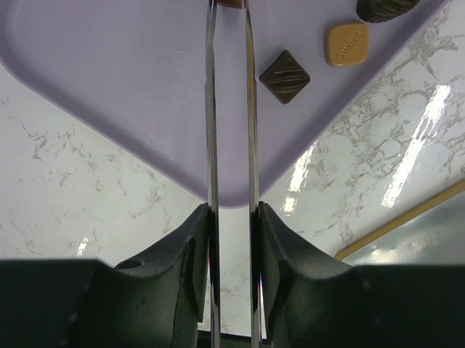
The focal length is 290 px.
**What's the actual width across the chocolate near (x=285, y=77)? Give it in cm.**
approx. 2.7 cm

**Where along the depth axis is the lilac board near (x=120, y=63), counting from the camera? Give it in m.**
approx. 0.199 m

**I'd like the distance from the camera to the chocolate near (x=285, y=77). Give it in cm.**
approx. 19.1 cm

